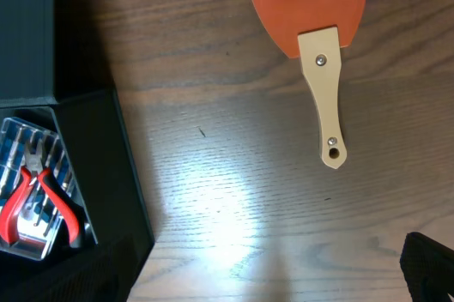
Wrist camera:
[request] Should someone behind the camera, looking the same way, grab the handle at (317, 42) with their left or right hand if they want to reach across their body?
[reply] left
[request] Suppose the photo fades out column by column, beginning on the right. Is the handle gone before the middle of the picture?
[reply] yes
